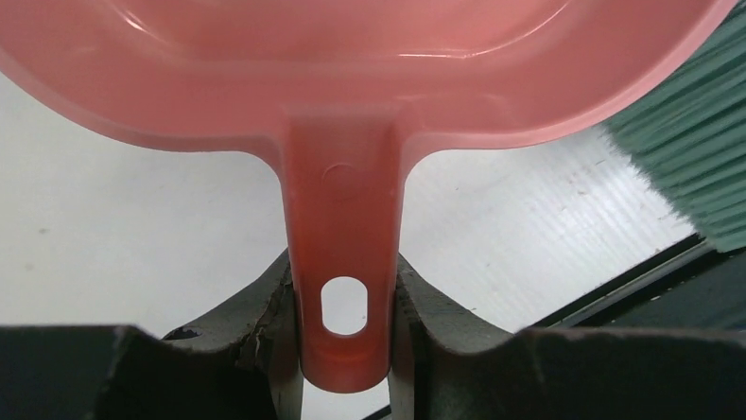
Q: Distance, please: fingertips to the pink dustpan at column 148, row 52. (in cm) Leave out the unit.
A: 8.9
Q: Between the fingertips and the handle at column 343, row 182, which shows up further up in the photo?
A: the handle at column 343, row 182
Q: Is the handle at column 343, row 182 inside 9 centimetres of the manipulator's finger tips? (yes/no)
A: yes
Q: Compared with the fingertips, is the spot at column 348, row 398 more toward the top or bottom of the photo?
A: bottom
